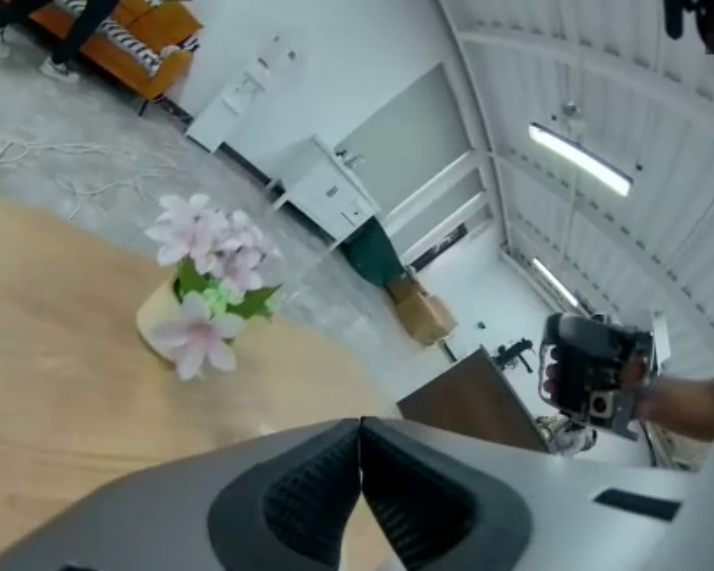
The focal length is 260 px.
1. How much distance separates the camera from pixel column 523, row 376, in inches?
170.4 in
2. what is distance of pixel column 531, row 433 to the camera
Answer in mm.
667 mm
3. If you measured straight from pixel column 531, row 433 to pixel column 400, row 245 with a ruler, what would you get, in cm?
427.1 cm
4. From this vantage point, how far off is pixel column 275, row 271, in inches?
68.2 in
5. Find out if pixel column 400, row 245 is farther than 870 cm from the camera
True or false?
false
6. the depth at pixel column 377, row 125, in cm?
291.3 cm
